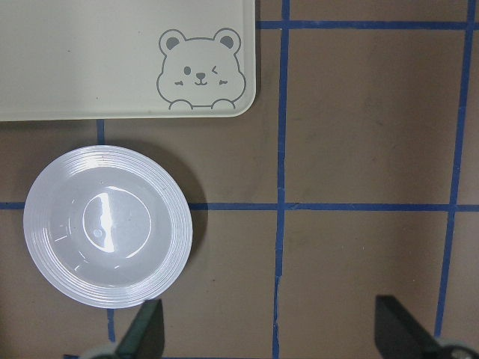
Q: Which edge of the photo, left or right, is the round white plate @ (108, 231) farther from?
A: Right.
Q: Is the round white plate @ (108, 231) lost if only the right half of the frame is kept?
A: Yes.
